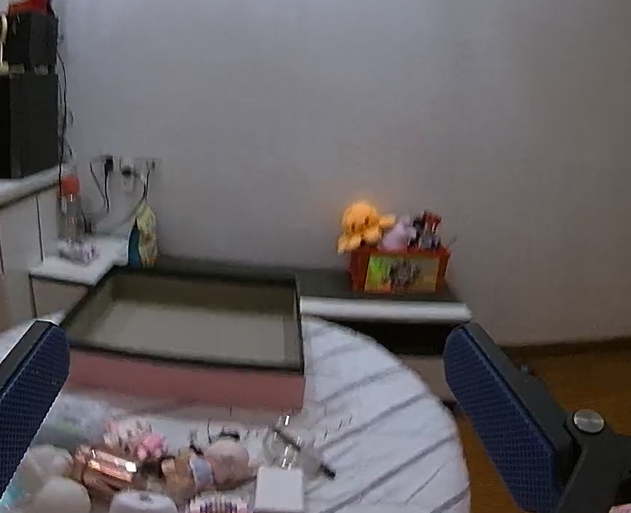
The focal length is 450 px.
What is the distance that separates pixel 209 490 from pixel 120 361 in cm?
16.5

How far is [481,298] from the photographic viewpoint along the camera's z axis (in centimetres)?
177.1

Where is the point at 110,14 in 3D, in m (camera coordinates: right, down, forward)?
(-0.728, -0.867, 1.332)

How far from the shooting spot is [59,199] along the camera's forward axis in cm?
141.0

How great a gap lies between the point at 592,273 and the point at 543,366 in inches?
18.33

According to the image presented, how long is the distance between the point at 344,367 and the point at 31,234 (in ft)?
3.94

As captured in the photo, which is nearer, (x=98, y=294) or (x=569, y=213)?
(x=98, y=294)

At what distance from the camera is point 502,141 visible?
1.57m

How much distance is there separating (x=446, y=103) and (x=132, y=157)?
3.800 feet

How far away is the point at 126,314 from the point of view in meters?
0.58

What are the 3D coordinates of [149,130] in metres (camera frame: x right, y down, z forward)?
(-0.587, -0.443, 1.479)

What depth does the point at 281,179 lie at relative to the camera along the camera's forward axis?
61.63 inches

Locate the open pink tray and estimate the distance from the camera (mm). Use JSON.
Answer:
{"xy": [190, 375], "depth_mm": 423}

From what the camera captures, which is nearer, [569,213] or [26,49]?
[26,49]

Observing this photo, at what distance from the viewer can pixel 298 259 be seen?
5.465 ft

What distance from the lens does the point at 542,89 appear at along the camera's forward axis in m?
1.51

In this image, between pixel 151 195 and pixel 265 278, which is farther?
pixel 151 195

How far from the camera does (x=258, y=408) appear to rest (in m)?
0.44
